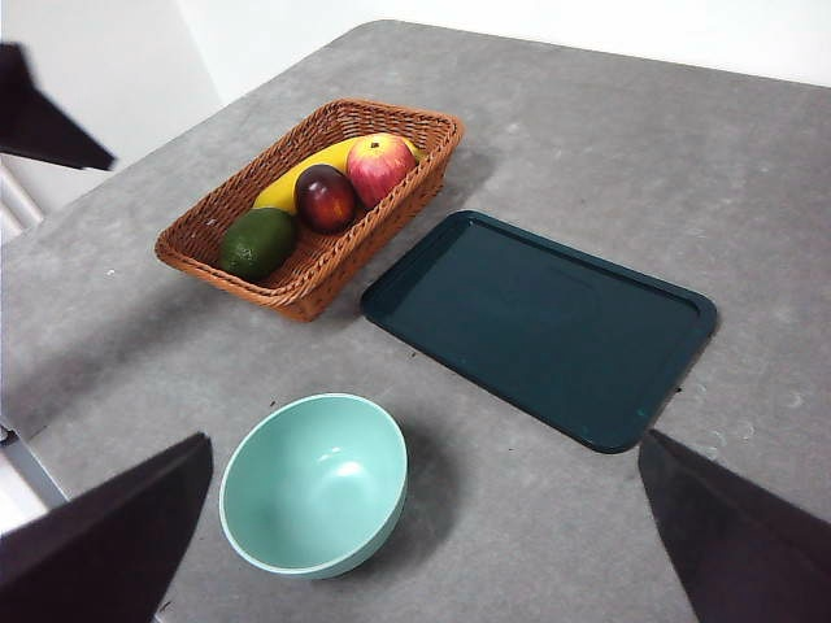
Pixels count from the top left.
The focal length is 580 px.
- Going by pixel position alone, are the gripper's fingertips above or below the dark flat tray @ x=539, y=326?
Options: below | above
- below
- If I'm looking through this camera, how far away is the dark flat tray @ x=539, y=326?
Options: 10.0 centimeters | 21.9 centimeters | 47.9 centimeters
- 47.9 centimeters
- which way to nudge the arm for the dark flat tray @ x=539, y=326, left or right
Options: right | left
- right
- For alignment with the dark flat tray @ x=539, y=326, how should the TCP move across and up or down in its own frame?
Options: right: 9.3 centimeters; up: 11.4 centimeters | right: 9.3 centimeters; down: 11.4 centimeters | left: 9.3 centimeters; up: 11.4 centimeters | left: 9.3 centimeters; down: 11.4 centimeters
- right: 9.3 centimeters; down: 11.4 centimeters
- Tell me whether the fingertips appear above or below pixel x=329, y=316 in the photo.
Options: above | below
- below
